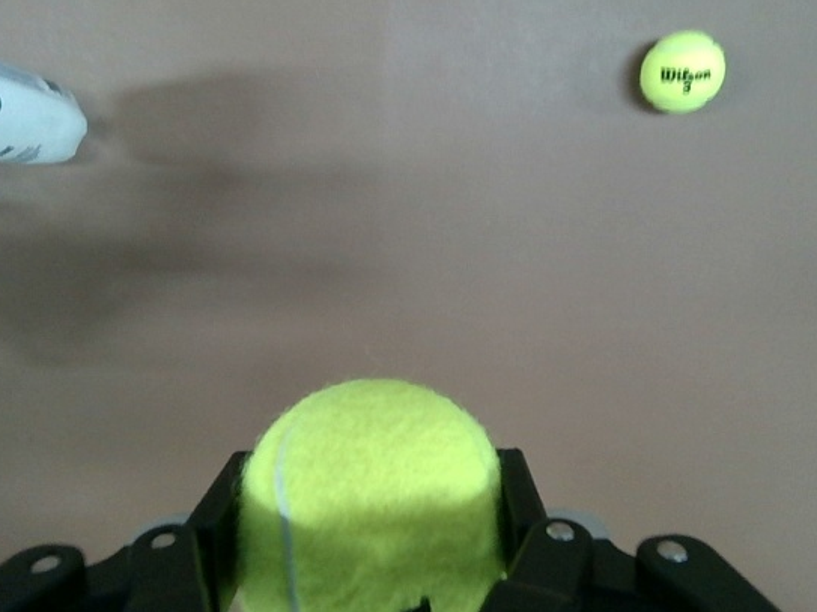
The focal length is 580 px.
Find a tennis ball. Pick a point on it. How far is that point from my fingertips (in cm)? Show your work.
Where the fingertips would meet: pixel (377, 472), depth ≈ 16.4 cm
Tennis ball: pixel (370, 499), depth ≈ 12.6 cm
Ahead = object depth − fingertip depth = 12.6 − 16.4 = -3.8 cm
Right of the fingertips ≈ 0.1 cm
Down from the fingertips ≈ -0.8 cm
Distance = √(ahead² + right² + down²) = √((-3.8)² + 0.1² + (-0.8)²) = 3.9 cm
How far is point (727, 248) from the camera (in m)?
0.592
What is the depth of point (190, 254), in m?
0.607
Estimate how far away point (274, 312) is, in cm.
62.2
